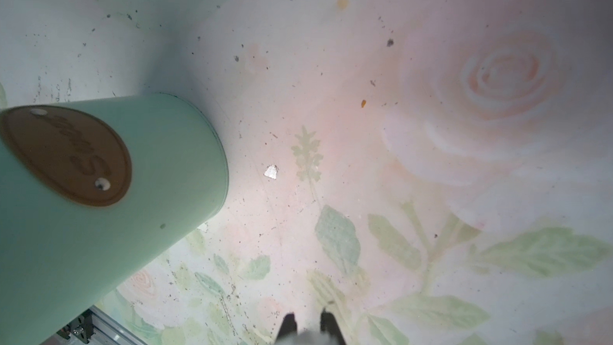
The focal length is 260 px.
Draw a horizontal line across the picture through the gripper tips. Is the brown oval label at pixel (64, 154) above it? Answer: Yes.
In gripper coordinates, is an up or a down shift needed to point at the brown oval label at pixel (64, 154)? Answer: Up.
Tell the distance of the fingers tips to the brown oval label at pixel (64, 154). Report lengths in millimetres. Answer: 123 mm.
